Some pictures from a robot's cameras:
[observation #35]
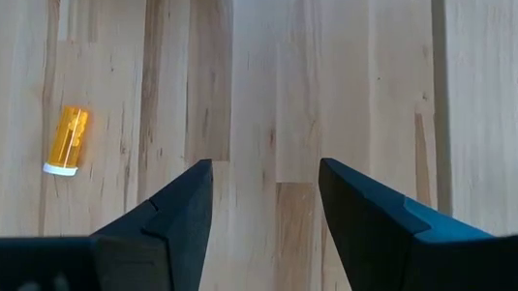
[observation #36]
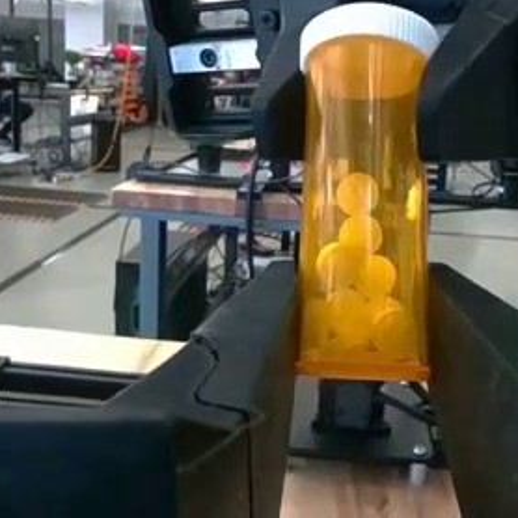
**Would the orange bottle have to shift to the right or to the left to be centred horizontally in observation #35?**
right

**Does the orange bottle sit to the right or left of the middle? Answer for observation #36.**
right

